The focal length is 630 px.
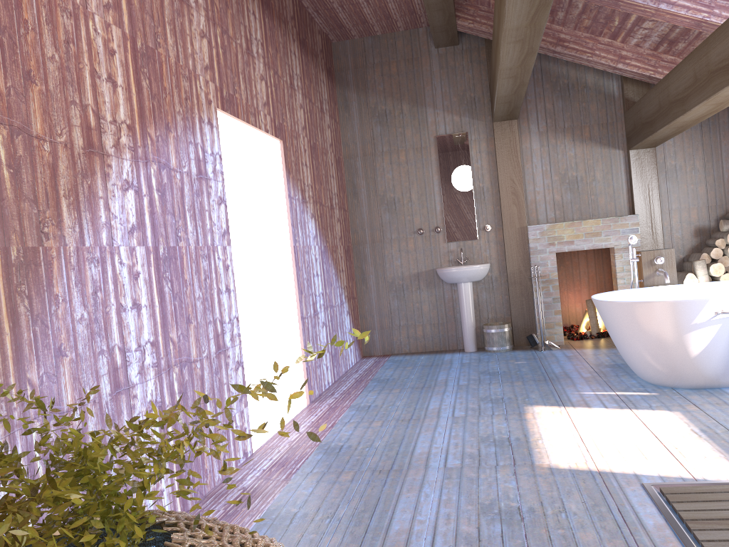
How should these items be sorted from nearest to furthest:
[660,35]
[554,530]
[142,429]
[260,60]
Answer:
[142,429] → [554,530] → [260,60] → [660,35]

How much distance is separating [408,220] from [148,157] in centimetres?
442

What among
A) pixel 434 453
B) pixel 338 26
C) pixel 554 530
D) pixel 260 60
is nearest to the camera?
pixel 554 530

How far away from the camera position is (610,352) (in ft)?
19.8

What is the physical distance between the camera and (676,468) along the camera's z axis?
2980 mm

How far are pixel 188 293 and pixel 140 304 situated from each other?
0.46 meters

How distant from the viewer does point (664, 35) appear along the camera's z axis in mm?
5569

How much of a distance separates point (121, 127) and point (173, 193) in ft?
1.61

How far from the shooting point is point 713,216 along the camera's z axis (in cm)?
660

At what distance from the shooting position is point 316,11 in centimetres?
630

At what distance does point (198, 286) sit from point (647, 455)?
2.49m

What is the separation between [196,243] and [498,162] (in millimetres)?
4318

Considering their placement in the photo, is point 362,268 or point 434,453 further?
point 362,268

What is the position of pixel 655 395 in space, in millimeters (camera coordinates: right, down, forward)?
(1986, 834, 4312)

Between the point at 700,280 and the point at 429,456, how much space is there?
13.4 ft

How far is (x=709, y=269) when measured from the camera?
20.3 feet

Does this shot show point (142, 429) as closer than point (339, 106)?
Yes

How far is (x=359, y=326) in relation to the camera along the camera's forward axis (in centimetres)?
731

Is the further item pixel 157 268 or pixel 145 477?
pixel 157 268

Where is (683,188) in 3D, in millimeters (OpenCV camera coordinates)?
(3355, -896, 6648)

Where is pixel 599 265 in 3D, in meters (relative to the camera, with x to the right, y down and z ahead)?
(2.95, -0.10, 7.95)

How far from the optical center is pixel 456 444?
3.69 meters

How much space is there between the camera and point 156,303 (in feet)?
9.77
